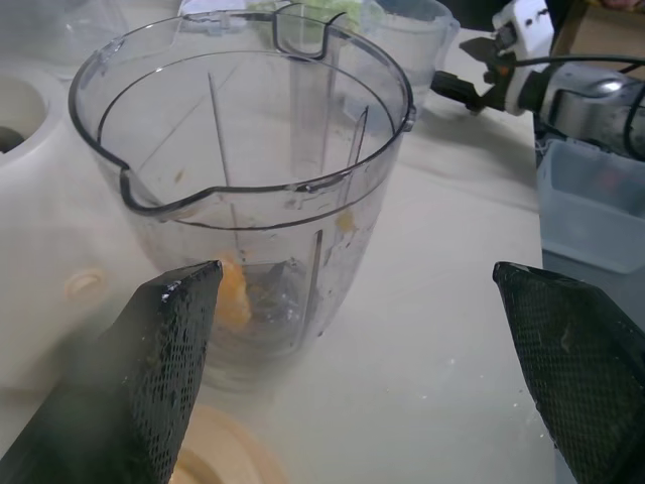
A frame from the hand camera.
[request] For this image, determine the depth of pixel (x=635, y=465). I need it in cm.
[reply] 5.6 cm
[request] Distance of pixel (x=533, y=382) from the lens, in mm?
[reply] 81 mm
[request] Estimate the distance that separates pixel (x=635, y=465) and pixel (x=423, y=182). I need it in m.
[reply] 0.354 m
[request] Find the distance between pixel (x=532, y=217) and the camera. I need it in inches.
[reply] 14.8 in
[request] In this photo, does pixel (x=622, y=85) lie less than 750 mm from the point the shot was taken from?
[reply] yes
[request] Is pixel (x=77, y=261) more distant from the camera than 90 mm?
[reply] yes
